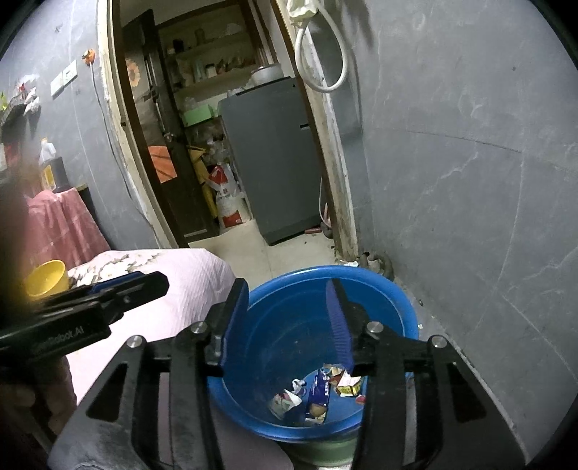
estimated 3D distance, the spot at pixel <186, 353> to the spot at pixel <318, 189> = 47 inches
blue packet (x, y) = <320, 391>
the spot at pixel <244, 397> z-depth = 9 inches
